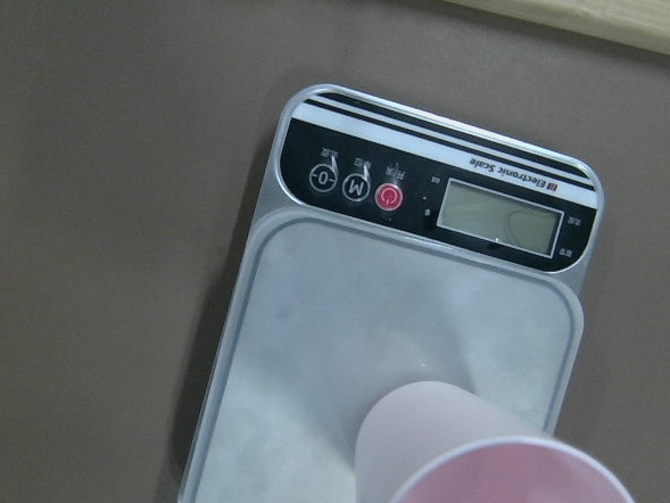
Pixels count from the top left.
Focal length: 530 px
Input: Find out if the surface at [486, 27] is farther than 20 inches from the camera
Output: no
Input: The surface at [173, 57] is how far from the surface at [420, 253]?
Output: approximately 5.4 inches
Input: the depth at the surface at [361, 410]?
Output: approximately 8.3 inches
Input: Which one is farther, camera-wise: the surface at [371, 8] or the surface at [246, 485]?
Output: the surface at [371, 8]
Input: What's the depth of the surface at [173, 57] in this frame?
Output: approximately 9.2 inches
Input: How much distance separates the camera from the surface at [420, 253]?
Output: approximately 8.3 inches
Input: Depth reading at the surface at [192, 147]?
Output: approximately 9.3 inches
